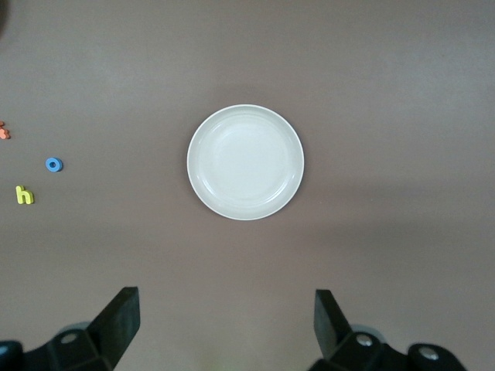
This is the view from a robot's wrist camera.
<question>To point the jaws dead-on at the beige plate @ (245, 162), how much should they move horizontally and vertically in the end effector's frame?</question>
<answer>Right: 7 millimeters, up: 59 millimeters.</answer>
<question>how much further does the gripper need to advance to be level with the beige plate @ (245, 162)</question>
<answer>373 millimeters.</answer>
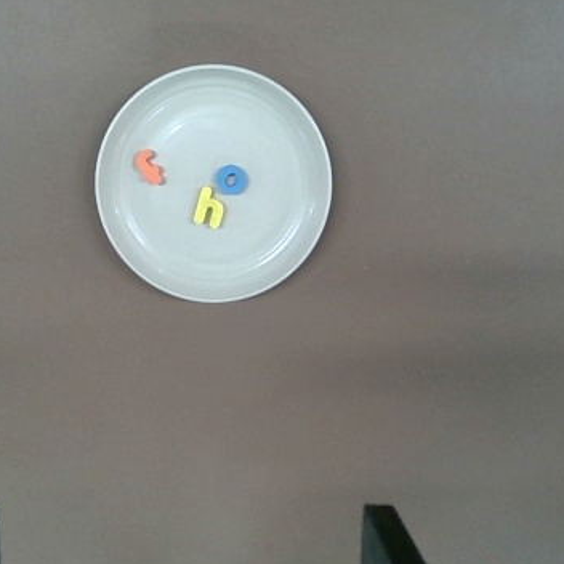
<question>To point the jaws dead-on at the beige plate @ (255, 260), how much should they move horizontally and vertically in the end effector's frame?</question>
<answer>Right: 40 millimeters, up: 43 millimeters.</answer>
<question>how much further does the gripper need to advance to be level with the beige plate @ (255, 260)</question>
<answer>399 millimeters.</answer>
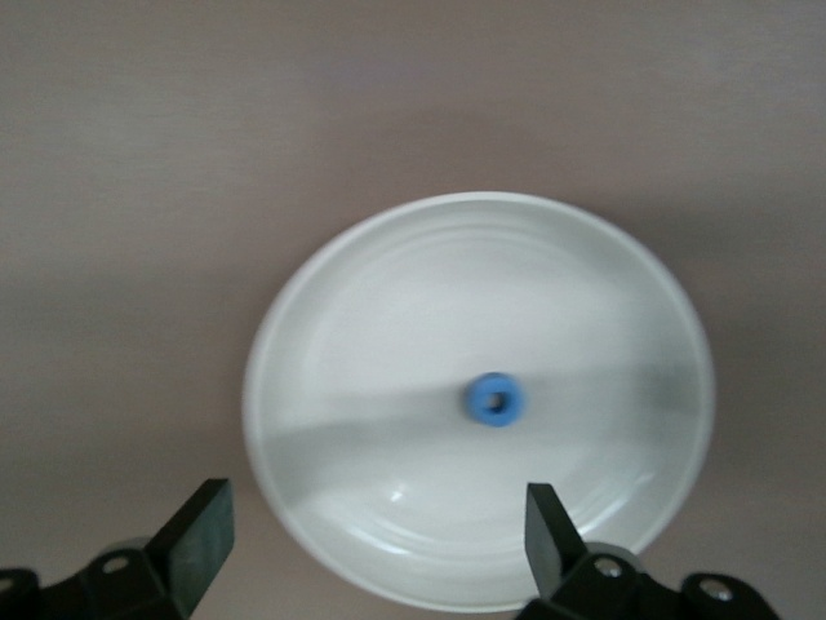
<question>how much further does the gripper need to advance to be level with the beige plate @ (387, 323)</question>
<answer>66 millimeters.</answer>
